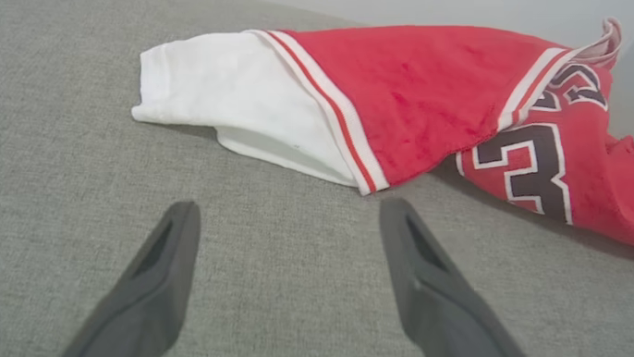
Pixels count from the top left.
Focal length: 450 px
Estimate the real-world distance between the spot at x=104, y=274 and the spot at x=363, y=137. [centimetres] Roughly is fine. -> About 14 centimetres
Could you work out the distance between the spot at x=587, y=166 and the spot at x=441, y=127? [centimetres] Roughly is fine. -> About 7 centimetres
Less than 30 centimetres between the lens and the spot at x=104, y=274? True or false? -> True
Please report the distance between the lens and the spot at x=116, y=100. [centimetres] Roughly is fine. -> About 26 centimetres
What is the depth value of the spot at x=561, y=141? [centimetres] Roughly is fine. -> About 24 centimetres
Estimate the distance from the camera to the spot at x=587, y=166. [centimetres] Roughly is fine. -> About 23 centimetres
What distance is the spot at x=18, y=123 from the camera at? [centimetres] Roughly is fine. -> About 23 centimetres
